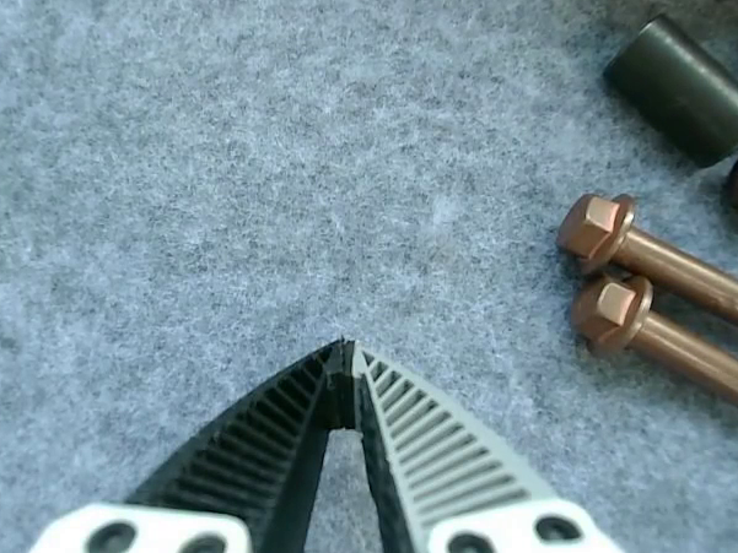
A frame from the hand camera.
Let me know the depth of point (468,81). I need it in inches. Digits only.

5.5

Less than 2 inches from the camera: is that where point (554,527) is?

nope

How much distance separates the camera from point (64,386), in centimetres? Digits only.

14.0

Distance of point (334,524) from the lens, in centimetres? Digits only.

13.3

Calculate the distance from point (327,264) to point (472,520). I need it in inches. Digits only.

3.1

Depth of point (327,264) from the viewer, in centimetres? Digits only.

13.8

